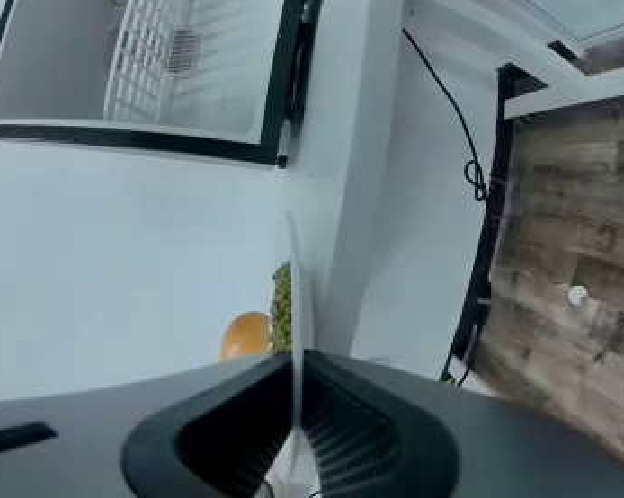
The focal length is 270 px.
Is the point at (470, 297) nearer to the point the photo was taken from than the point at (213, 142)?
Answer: Nope.
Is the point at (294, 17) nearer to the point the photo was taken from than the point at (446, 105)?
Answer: Yep.
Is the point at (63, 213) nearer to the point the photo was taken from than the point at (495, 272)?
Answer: Yep.
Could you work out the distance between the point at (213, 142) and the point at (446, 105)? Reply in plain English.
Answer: Measured point to point, the point at (213, 142) and the point at (446, 105) are 732 mm apart.
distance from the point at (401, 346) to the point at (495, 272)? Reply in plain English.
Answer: As the crow flies, the point at (401, 346) to the point at (495, 272) is 399 mm.
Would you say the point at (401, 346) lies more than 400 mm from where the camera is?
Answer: Yep.
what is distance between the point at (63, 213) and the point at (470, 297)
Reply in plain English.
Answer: Measured point to point, the point at (63, 213) and the point at (470, 297) are 1298 mm apart.
